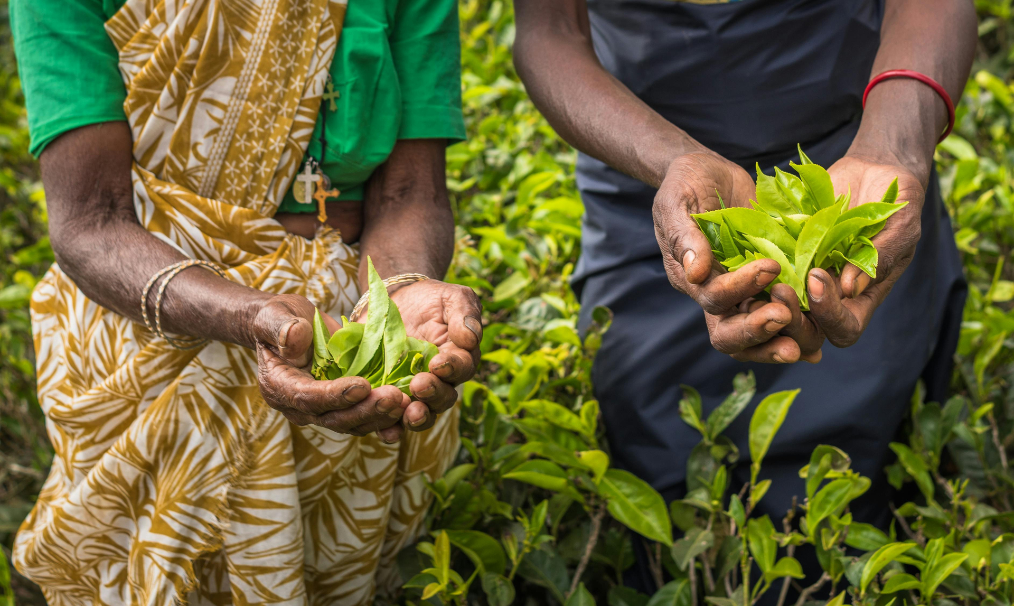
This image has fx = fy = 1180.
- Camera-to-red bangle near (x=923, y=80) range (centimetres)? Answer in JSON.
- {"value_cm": 95.0}
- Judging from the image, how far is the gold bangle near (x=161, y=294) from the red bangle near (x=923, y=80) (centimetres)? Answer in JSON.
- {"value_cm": 62.2}
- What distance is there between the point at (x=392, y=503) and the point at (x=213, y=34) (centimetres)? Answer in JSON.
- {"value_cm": 42.1}
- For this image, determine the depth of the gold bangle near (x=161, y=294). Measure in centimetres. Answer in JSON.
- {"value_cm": 87.6}
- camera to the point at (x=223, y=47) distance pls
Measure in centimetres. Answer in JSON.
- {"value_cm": 91.8}
